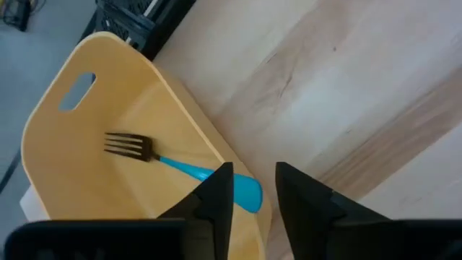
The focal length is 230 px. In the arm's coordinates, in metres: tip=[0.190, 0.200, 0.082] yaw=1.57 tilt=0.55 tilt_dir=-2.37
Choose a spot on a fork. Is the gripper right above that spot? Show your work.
Fork: pixel (133, 146)
Going straight down, the gripper lands at: (288, 159)
Error right in the image ≈ -0.157 m
Error up in the image ≈ 0.008 m
Image right, in the arm's axes = (cos(yaw), sin(yaw)) = (cos(1.57), sin(1.57)) = (0.001, 1.000)
Image up, in the arm's axes = (-sin(yaw), cos(yaw)) = (-1.000, 0.001)
Move = error right × image right + error up × image up = -0.157 × (0.001, 1.000) + 0.008 × (-1.000, 0.001) = (-0.008, -0.157) m
New position = tip + move = (0.190, 0.200) + (-0.008, -0.157) = (0.182, 0.043) m
Distance to move = √((-0.008)² + (-0.157)²) = 0.157 m
Lined up (within 0.02 m)? 0.157 ≥ 0.02, so no
